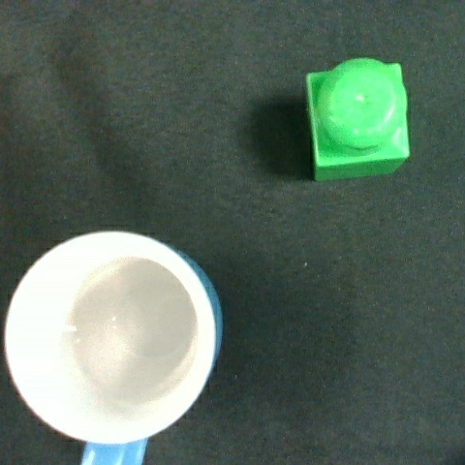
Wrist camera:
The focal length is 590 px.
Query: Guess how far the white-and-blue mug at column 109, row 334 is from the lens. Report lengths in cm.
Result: 21.3 centimetres
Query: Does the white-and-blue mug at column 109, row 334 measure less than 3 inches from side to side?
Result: yes
